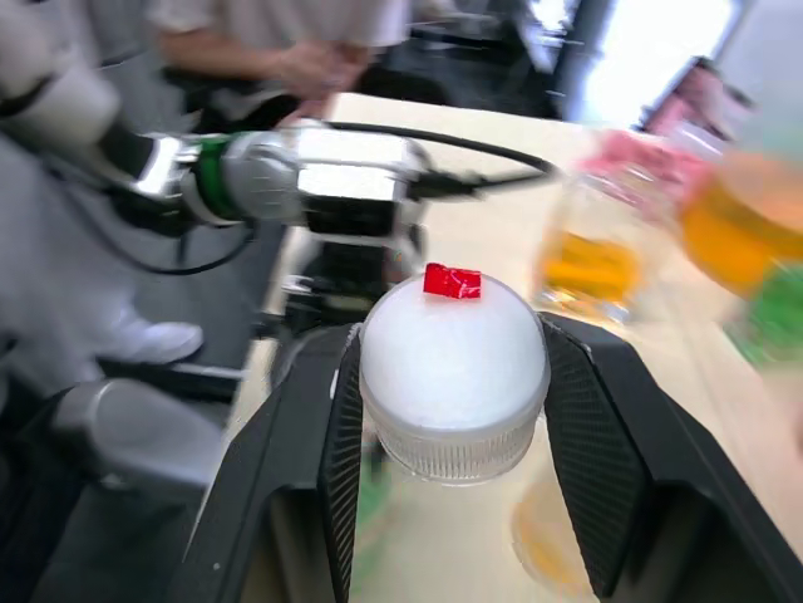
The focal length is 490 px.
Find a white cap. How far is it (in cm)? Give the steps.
Location: (453, 369)
Endpoints: (454, 299), (454, 483)
Size in the image = 483 - 299 = 184 px
Actual size ~ 3.6 cm
Depth = focal length * actual size / size in the image = 490 * 3.6 / 184 = 9.6 cm
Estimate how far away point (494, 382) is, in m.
0.088
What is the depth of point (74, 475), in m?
0.474
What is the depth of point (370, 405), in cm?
9.4
